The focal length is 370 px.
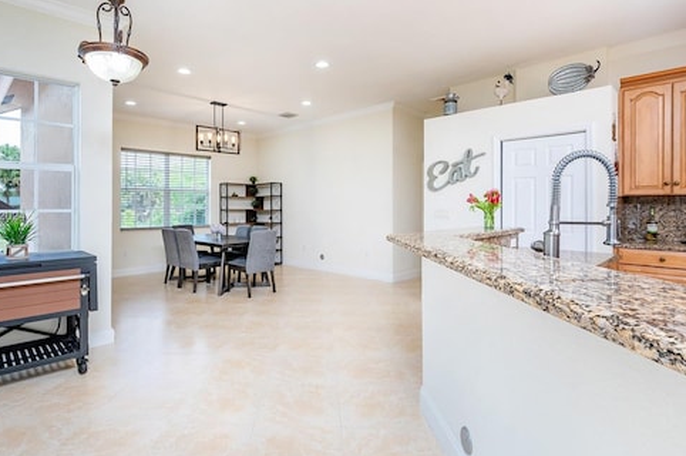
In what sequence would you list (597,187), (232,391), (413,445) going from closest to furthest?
(413,445)
(232,391)
(597,187)

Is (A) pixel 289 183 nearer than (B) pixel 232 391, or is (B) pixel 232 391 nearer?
(B) pixel 232 391

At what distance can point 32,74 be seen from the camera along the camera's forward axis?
2.59 metres

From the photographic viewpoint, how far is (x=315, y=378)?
2.67 m

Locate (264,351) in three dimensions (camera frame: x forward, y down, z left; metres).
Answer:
(3.09, 1.04, 0.69)

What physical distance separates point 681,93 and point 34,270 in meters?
5.17

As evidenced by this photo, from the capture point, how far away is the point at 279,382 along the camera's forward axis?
258 cm

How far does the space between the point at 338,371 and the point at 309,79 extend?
349cm

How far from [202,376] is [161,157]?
5332 mm

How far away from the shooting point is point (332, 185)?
6878mm

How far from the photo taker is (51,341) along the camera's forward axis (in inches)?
104

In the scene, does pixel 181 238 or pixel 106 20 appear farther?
pixel 181 238

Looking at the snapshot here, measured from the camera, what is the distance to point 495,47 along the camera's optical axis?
387cm

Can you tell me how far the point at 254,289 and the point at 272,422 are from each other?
3363mm

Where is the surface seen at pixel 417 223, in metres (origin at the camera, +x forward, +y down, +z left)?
(6.70, -0.10, -1.26)

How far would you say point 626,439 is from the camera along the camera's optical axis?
828 mm

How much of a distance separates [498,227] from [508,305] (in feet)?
10.5

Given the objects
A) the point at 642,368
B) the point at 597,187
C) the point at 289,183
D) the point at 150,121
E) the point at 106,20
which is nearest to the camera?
the point at 642,368

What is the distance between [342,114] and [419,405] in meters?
5.19

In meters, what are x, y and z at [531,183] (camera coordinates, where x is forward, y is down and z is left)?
(4.14, -0.48, -1.94)

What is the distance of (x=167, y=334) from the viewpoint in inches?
133

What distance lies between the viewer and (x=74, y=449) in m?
1.75

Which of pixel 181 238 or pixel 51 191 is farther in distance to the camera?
pixel 181 238
